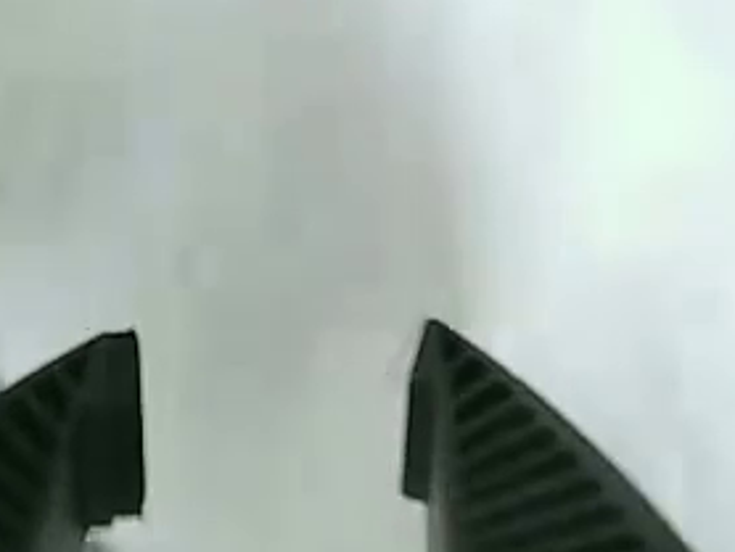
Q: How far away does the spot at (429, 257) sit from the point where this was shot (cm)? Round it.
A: 16 cm.
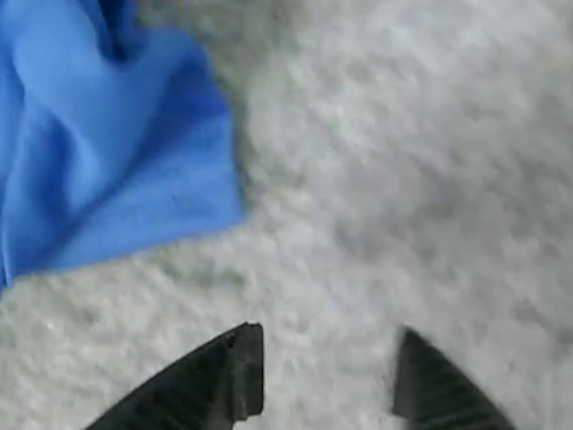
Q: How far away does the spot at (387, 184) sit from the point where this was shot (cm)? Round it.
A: 15 cm.
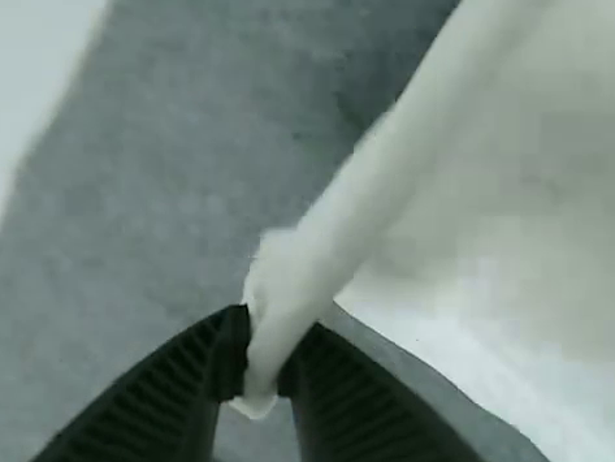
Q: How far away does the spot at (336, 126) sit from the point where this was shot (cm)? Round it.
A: 22 cm.
